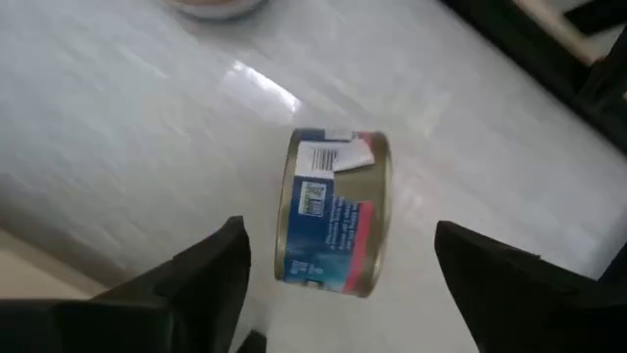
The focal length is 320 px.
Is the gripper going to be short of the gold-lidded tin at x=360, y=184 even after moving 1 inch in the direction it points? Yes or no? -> No.
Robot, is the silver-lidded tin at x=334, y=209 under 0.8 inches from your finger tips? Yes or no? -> Yes.
